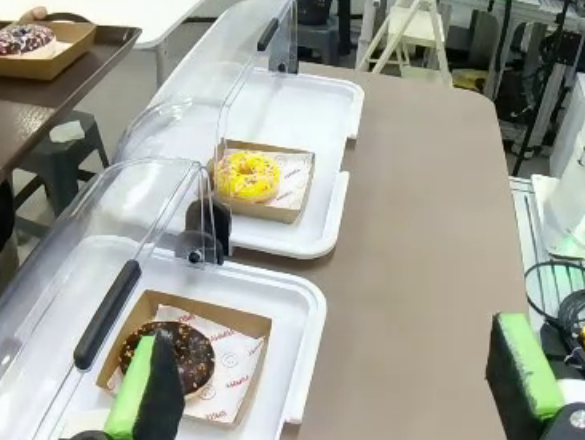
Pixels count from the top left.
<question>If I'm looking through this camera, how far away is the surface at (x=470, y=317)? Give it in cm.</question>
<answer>approximately 65.9cm</answer>
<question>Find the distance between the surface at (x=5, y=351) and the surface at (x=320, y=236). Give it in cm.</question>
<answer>approximately 39.2cm</answer>
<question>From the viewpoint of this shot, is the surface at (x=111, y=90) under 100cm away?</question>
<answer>nope</answer>
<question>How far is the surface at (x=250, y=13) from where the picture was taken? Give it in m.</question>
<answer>approximately 0.828m</answer>
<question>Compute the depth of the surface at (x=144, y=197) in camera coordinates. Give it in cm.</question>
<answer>approximately 51.0cm</answer>
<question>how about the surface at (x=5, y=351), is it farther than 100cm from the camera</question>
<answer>nope</answer>
